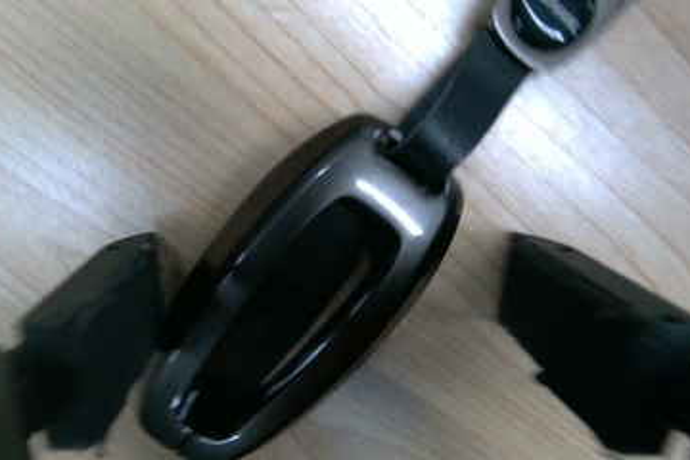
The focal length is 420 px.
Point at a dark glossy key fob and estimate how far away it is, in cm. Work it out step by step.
Location: (321, 259)
Endpoints: (218, 236), (360, 358)
Apparent size = √((360 − 218)² + (358 − 236)²) = 187 px
Real size ≈ 3.5 cm
Distance = focal length × real size ÷ apparent size = 420 × 3.5 ÷ 187 = 7.9 cm
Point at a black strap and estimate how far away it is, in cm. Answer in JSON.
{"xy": [451, 117], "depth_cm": 7.4}
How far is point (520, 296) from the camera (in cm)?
8.2
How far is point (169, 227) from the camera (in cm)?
9.8
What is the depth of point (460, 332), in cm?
10.4
